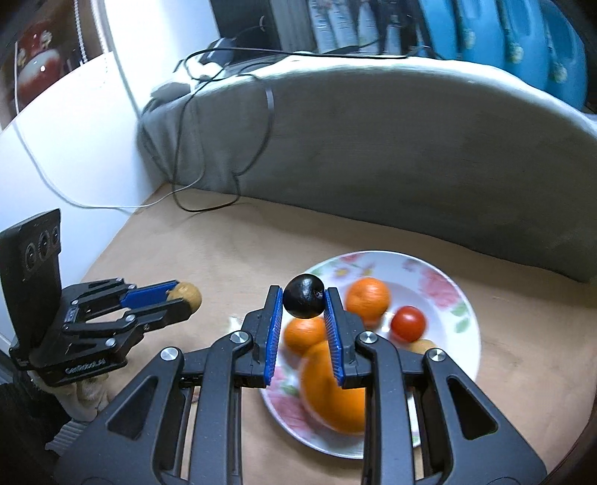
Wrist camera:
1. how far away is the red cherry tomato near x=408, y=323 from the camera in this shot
15.7 centimetres
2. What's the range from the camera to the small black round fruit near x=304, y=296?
11.1 centimetres
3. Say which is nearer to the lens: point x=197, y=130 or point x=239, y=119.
point x=239, y=119
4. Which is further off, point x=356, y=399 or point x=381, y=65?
point x=381, y=65
